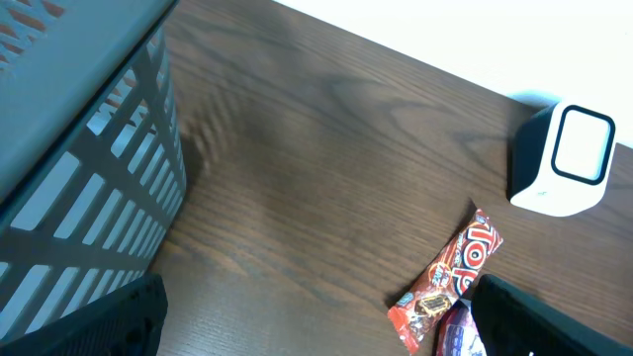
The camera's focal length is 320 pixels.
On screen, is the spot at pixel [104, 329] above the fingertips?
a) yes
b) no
b) no

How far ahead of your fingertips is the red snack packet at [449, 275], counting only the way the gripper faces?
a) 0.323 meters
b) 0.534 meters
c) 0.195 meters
c) 0.195 meters

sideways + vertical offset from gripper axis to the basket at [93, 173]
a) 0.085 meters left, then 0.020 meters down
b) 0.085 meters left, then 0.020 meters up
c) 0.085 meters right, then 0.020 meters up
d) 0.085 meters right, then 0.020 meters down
b) 0.085 meters left, then 0.020 meters up

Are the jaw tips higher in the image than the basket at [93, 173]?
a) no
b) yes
a) no

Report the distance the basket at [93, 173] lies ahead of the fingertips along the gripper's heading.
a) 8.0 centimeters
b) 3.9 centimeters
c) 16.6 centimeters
b) 3.9 centimeters

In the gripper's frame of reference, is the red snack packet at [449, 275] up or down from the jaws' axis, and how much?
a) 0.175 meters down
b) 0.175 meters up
a) 0.175 meters down

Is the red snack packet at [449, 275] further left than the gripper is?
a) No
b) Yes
a) No

